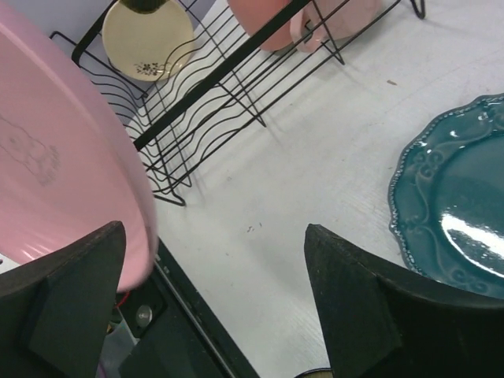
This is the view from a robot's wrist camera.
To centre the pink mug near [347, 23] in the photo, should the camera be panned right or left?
right

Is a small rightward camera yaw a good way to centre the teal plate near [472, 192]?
yes

